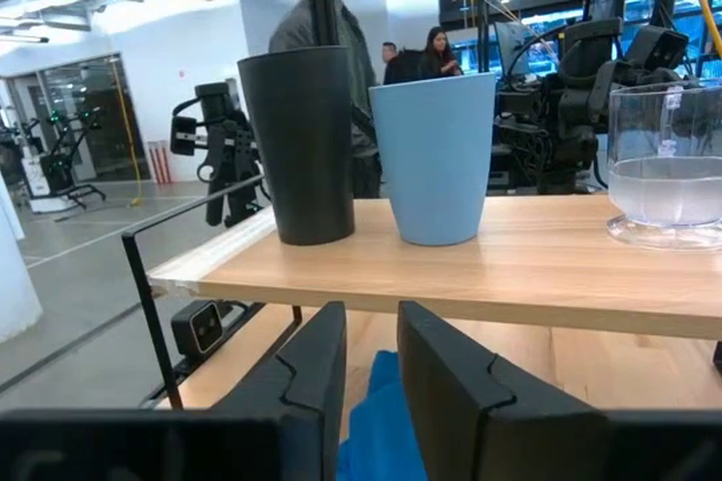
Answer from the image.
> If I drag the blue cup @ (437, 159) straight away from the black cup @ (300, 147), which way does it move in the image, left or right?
right
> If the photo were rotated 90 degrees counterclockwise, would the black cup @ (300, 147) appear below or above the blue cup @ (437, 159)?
below
